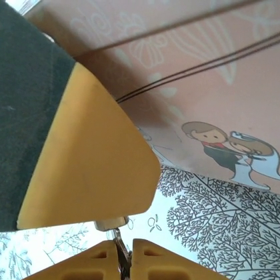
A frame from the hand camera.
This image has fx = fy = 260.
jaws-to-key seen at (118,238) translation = left by 2 mm, up by 9 mm and back by 2 mm
